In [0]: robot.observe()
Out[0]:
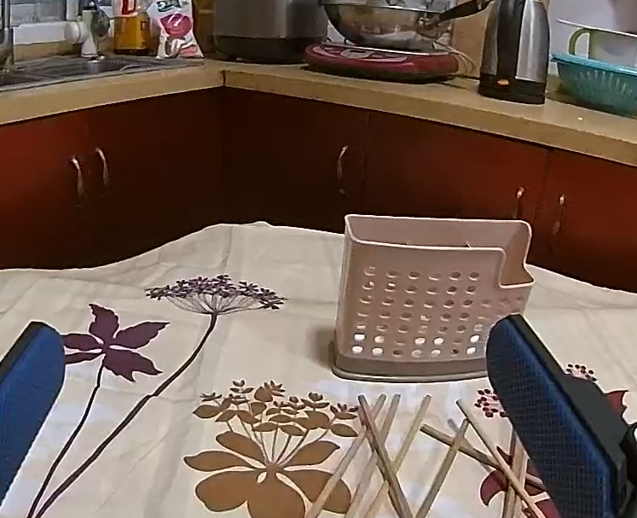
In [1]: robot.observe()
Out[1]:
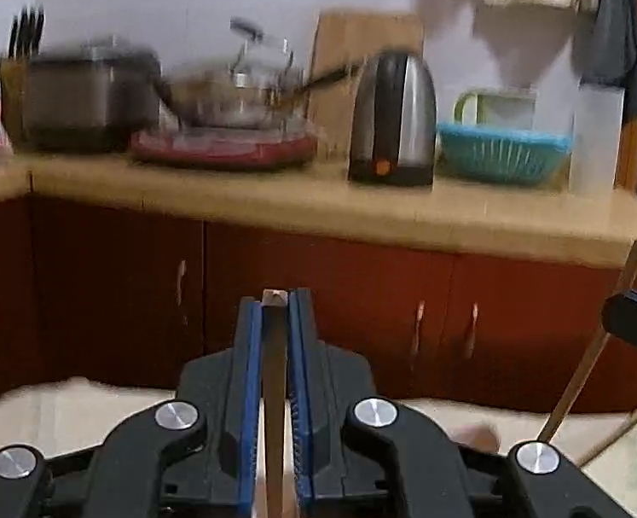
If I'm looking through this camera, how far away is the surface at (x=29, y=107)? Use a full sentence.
The surface at (x=29, y=107) lies at roughly 922mm from the camera.
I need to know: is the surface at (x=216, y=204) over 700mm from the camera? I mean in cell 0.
yes
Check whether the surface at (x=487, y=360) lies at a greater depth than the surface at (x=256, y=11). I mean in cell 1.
no
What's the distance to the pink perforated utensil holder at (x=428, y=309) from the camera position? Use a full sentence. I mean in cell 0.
The pink perforated utensil holder at (x=428, y=309) appears at a camera distance of 469mm.
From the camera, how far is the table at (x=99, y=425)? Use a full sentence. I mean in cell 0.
The camera sees the table at (x=99, y=425) at a depth of 403mm.
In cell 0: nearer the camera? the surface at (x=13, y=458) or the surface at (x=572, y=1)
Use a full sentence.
Measured from the camera, the closer of the surface at (x=13, y=458) and the surface at (x=572, y=1) is the surface at (x=13, y=458).
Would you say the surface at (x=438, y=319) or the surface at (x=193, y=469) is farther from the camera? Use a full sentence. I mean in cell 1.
Between the surface at (x=438, y=319) and the surface at (x=193, y=469), the one lying at greater depth is the surface at (x=438, y=319).
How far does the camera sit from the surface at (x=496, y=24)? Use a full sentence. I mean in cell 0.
Judging by eye, the surface at (x=496, y=24) is 923mm from the camera.
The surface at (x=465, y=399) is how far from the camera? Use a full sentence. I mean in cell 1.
The range from the camera to the surface at (x=465, y=399) is 744mm.
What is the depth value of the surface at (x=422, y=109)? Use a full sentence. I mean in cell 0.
Seen from the camera, the surface at (x=422, y=109) lies at a depth of 911mm.
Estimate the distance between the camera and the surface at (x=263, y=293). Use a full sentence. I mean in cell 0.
The distance from the camera to the surface at (x=263, y=293) comes out to 648mm.
